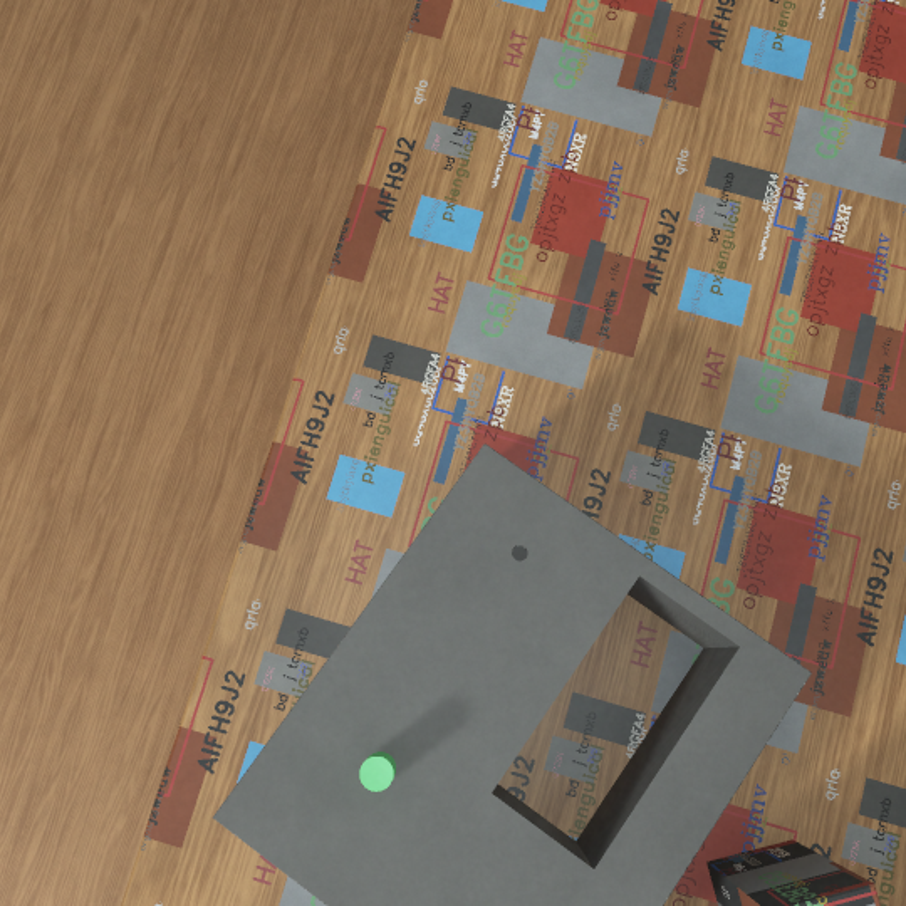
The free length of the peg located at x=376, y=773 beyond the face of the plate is 2.2 centimeters.
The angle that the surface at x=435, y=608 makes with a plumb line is 90 degrees.
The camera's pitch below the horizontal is 79 degrees.
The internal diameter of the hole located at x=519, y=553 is 0.7 centimeters.
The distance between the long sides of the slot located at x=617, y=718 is 5.5 centimeters.
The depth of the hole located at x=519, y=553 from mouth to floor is 0.4 centimeters.
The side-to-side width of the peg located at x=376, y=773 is 1.4 centimeters.
